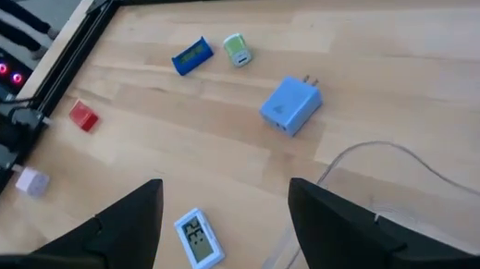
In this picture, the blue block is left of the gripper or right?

right

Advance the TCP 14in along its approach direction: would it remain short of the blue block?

no

